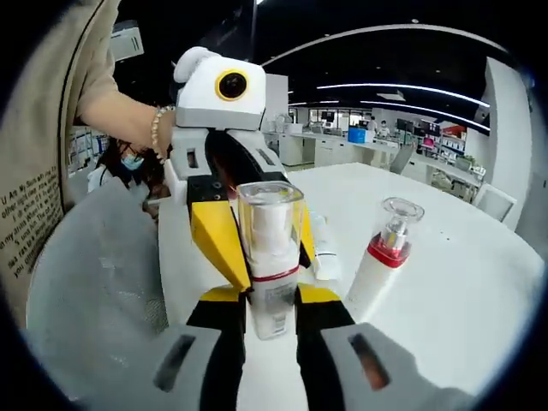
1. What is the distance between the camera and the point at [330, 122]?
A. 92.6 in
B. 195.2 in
B.
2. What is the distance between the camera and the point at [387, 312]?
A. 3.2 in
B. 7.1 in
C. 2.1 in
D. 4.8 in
B.
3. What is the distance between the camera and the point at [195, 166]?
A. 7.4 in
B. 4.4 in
B.
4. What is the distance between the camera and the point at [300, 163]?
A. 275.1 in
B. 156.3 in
B.
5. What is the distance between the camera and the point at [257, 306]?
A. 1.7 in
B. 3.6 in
B.
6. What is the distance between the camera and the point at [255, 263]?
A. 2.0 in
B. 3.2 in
B.
